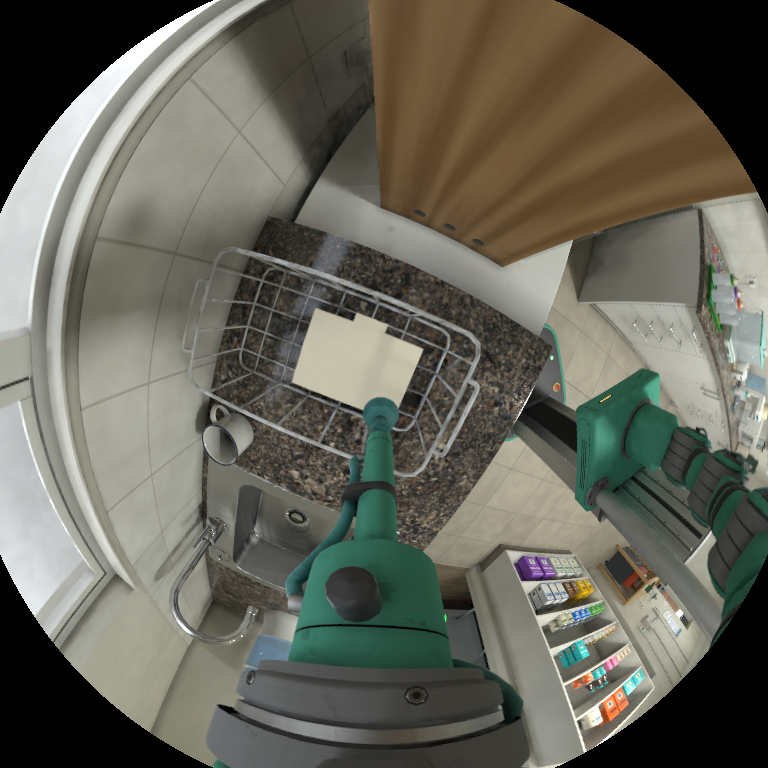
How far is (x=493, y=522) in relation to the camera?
5.433 ft

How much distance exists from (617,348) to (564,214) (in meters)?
1.901

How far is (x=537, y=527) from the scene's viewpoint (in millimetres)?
1696

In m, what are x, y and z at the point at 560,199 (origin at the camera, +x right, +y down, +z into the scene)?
(0.191, -0.199, 0.174)

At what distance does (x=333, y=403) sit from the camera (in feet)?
1.507

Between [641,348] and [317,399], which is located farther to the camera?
[641,348]

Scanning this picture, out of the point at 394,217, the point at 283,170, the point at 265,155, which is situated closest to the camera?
the point at 265,155

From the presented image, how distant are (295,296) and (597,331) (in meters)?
1.864

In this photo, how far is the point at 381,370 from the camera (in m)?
0.380

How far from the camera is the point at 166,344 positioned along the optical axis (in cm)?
27.7

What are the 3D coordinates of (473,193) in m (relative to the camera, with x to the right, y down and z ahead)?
(0.119, -0.253, 0.255)

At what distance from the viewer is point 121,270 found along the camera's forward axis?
146 mm

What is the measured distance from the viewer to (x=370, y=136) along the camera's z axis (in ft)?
1.235

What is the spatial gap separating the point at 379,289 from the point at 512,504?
6.218ft

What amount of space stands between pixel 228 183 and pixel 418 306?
37.1 cm

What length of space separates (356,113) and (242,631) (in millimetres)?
1251

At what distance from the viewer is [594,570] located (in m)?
1.914

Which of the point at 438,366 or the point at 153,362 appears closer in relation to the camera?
the point at 153,362

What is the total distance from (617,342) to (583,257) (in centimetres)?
68.5

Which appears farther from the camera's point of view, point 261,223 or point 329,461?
point 329,461

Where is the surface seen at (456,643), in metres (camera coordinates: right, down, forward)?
(0.686, 2.455, 1.416)

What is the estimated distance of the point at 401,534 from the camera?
54.6 cm

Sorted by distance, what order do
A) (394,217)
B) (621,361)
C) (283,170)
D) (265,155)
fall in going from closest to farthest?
(265,155) → (283,170) → (394,217) → (621,361)
